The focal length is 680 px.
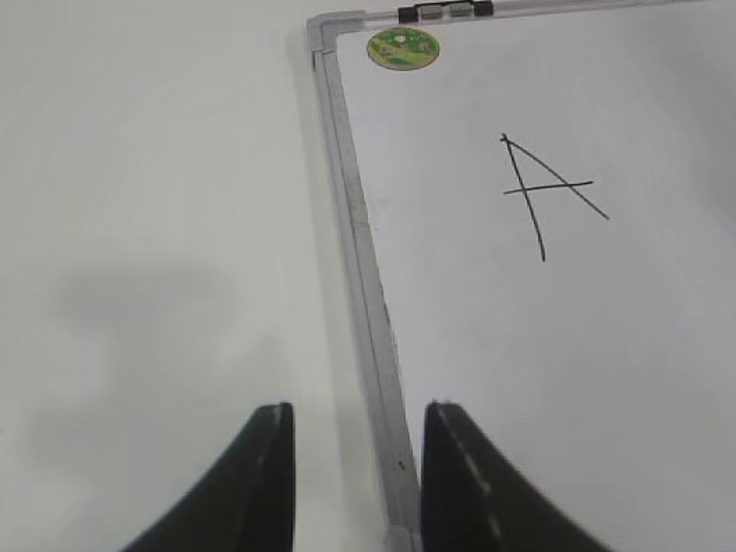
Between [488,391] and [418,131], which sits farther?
[418,131]

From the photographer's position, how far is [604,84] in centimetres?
51.5

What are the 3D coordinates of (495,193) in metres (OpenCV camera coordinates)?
(0.082, -0.054, 0.445)

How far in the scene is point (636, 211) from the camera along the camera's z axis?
43.5 cm

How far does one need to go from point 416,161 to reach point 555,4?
22.8cm

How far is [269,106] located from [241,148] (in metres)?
0.049

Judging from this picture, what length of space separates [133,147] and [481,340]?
0.275m

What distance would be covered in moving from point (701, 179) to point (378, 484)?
294 millimetres

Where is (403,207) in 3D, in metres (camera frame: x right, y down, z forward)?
(0.023, -0.044, 0.437)

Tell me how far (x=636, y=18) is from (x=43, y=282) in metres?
0.492

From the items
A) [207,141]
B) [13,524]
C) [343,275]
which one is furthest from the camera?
[207,141]

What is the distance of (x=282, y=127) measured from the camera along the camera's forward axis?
487 mm

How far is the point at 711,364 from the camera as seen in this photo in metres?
0.368

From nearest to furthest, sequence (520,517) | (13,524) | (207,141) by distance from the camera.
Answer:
1. (520,517)
2. (13,524)
3. (207,141)

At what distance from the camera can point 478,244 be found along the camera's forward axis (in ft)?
1.370

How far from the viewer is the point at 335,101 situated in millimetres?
501

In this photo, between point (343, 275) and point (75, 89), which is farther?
point (75, 89)

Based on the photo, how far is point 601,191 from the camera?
0.446 meters

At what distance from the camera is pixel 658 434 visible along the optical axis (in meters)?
0.343

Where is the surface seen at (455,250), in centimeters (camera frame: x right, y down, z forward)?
(5.3, -1.6, 41.5)

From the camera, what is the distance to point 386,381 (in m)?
0.359

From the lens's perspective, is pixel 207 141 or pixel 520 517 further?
pixel 207 141

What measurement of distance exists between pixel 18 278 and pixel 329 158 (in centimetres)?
20.8
